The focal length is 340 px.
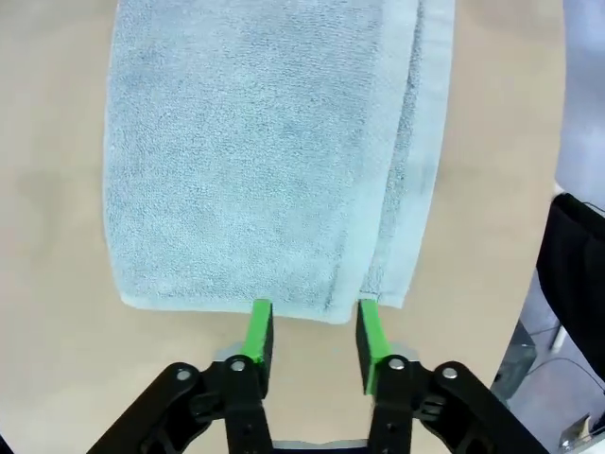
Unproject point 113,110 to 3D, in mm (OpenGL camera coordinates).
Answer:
(-109, 72, -167)

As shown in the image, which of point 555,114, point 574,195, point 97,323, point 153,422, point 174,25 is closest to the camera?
point 153,422

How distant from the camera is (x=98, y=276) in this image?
201mm

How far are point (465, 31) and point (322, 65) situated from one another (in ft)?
0.29

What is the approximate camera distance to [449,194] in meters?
0.19

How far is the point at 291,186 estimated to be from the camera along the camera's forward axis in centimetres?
18.7

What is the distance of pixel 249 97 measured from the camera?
0.17 meters

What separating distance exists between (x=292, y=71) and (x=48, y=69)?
0.16 meters

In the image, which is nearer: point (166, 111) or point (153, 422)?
point (153, 422)

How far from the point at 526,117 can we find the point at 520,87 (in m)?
0.02

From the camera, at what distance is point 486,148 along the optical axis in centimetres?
18.5

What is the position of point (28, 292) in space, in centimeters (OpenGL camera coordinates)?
(-21.6, -4.5, -20.4)

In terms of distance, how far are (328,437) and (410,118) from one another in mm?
257

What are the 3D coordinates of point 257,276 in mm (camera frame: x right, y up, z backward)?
(-28, -25, -204)

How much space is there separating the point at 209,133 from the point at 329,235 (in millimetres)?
89

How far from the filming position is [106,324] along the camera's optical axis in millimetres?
214

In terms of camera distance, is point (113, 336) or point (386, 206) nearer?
point (386, 206)

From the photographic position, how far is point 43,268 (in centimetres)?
19.7

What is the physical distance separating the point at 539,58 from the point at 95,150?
28.6 centimetres

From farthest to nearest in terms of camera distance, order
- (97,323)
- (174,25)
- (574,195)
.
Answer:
1. (574,195)
2. (97,323)
3. (174,25)

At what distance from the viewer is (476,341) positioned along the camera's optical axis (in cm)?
23.6

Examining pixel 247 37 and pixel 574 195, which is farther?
pixel 574 195

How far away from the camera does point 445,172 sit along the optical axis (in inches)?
7.44
